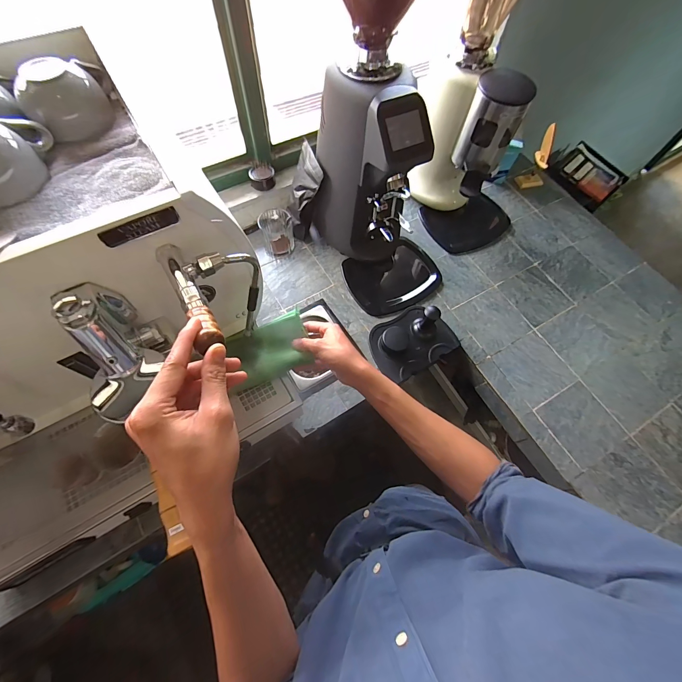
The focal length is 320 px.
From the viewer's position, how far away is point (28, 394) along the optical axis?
0.454m

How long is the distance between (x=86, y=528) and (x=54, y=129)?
1.811 ft

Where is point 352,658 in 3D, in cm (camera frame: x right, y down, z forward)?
(1.1, 30.1, 30.5)

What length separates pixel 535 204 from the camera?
0.969 metres

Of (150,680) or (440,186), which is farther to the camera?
(150,680)

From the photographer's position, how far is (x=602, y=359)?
2.496ft

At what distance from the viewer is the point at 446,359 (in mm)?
988

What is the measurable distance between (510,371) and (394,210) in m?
0.465

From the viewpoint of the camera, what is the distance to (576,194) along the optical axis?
131.2 centimetres

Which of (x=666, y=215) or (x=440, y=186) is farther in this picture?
(x=666, y=215)

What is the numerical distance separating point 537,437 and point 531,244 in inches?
21.14

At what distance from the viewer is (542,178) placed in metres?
0.997

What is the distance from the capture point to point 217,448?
0.260 metres

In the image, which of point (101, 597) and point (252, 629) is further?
point (101, 597)

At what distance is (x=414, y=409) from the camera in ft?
1.602

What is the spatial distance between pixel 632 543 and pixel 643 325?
2.512 feet

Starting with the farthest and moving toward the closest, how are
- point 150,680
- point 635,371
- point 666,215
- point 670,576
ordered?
point 666,215 → point 150,680 → point 635,371 → point 670,576

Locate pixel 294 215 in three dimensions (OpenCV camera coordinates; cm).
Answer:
(-11.9, -32.0, 82.1)

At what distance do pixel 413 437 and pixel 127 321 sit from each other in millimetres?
430

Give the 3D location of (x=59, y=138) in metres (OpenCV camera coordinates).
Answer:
(-0.347, -0.249, 0.396)

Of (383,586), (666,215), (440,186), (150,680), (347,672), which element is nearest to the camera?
(347,672)

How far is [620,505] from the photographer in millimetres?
639

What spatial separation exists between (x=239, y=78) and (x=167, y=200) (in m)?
0.498
